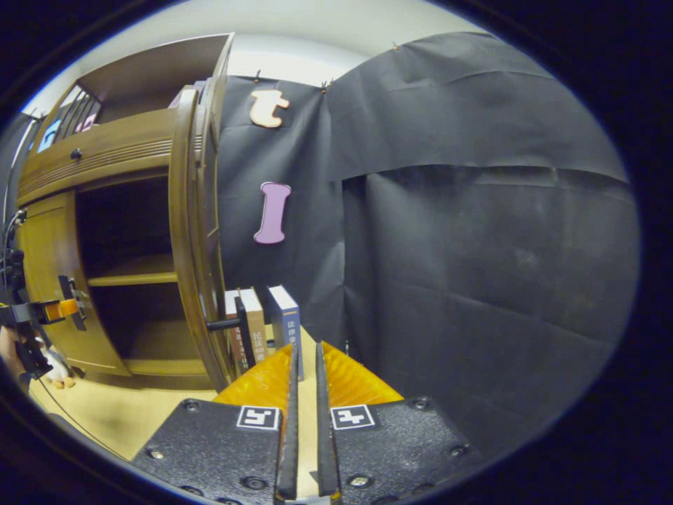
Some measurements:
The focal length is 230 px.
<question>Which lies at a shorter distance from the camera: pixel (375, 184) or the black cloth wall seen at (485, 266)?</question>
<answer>the black cloth wall seen at (485, 266)</answer>
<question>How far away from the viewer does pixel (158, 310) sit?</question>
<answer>62.5cm</answer>
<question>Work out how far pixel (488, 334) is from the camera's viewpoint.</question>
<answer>47.4cm</answer>
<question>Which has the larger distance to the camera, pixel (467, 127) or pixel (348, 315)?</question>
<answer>pixel (348, 315)</answer>
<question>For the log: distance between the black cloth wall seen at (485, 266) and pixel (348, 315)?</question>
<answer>83.9cm</answer>
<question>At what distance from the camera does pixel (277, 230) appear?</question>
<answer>103.6cm</answer>
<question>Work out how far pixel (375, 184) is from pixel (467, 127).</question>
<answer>42.0cm</answer>
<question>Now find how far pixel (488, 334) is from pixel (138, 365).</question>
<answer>98.0cm</answer>
